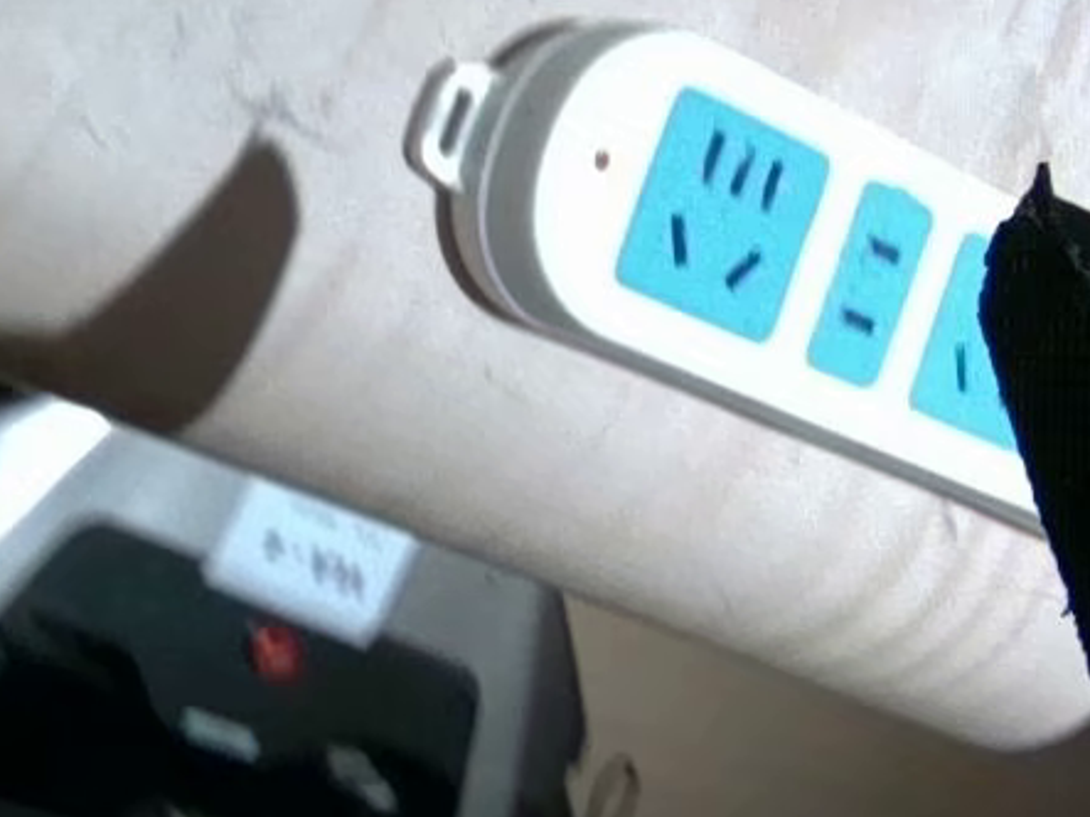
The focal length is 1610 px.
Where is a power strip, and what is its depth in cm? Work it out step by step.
Location: (714, 232)
Endpoints: (697, 389), (815, 97)
Size in pixels = sqrt((815 - 697)^2 + (389 - 97)^2) = 315 px
Physical size ≈ 5.3 cm
Distance from the camera = focal length * physical size / size in pixels = 1610 * 5.3 / 315 = 27.1 cm
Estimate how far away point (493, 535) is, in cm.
30.1
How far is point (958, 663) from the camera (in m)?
0.346
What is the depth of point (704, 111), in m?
0.253
